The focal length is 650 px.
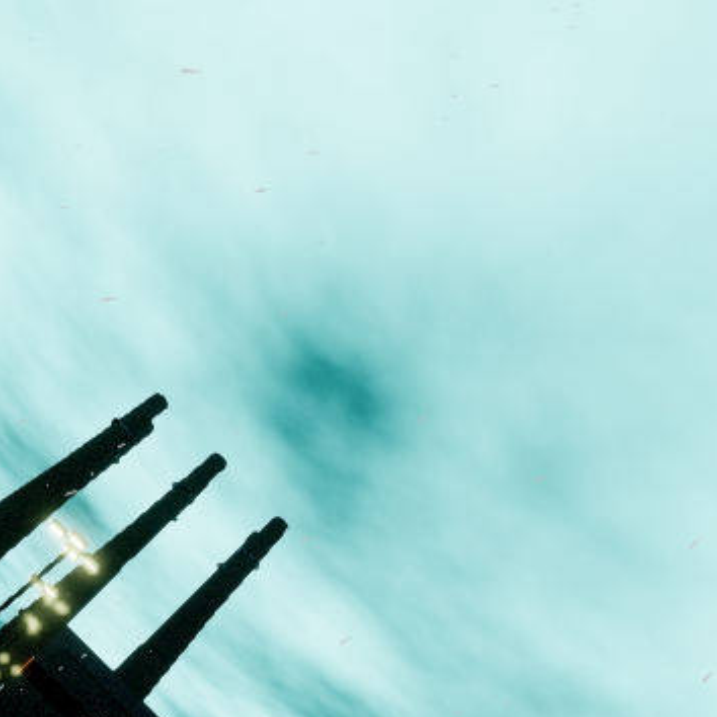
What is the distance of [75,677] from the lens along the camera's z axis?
42.4 m

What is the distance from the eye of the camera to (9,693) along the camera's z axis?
133ft

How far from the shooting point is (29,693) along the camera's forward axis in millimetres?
41046

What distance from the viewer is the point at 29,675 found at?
4127 cm

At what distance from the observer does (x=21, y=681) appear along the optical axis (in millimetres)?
40945

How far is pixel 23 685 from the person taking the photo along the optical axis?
4091 centimetres
